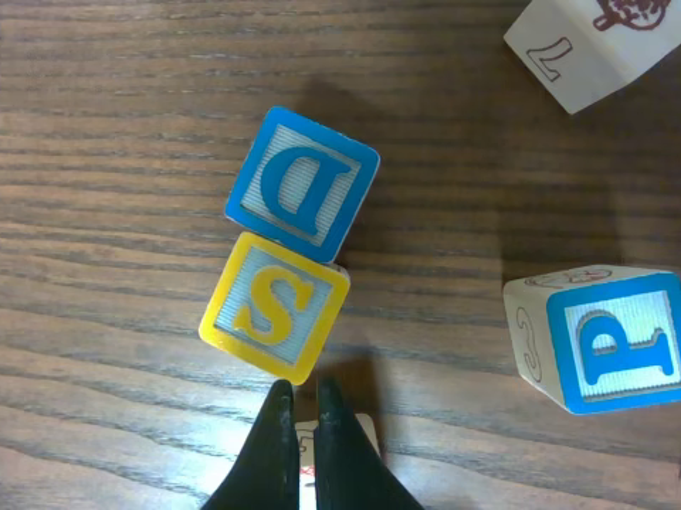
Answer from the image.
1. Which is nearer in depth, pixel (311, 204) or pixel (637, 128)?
The closer one is pixel (311, 204).
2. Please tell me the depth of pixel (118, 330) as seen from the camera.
It's 14.2cm away.
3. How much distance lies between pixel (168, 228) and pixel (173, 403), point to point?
5.6cm or so.
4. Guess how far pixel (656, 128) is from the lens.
14.0cm from the camera.
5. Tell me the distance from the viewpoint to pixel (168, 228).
Estimated at 14.1cm.
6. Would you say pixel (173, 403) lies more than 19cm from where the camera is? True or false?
False.
